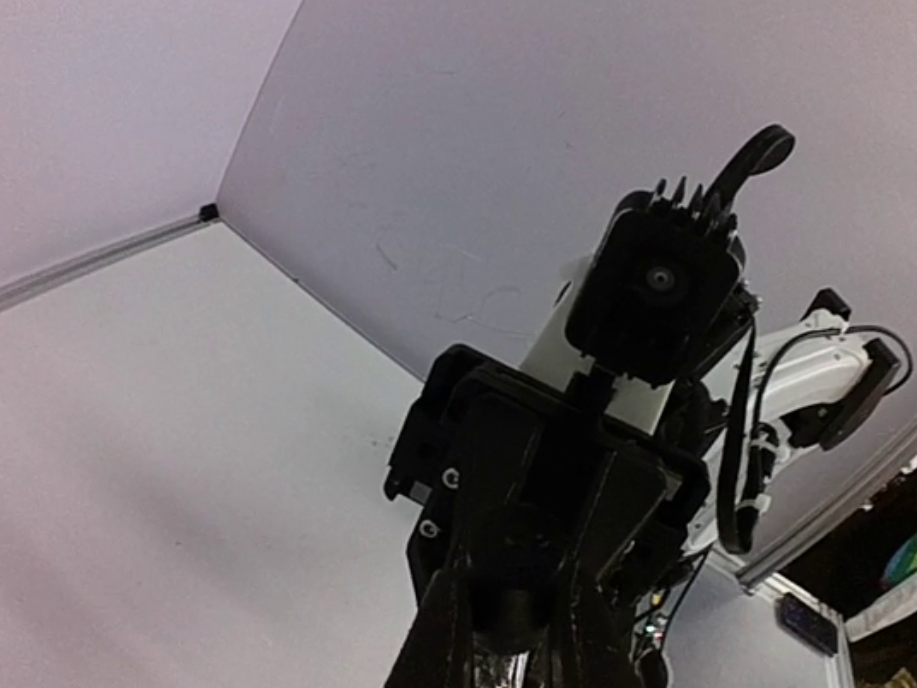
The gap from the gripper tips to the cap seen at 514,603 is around 1.1 centimeters.
